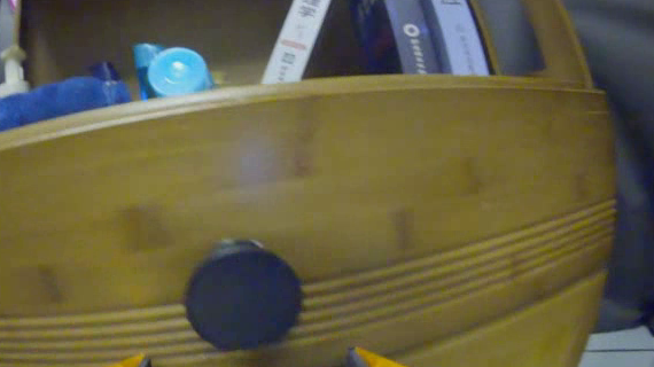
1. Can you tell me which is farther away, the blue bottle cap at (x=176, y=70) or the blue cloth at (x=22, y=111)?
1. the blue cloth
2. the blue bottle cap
1
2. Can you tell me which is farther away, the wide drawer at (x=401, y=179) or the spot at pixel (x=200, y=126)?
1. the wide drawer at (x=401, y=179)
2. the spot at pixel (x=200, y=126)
1
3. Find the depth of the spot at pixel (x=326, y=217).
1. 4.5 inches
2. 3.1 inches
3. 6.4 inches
3
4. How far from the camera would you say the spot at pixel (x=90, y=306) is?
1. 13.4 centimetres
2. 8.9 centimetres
1
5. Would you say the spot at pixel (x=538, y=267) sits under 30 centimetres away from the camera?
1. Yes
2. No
1
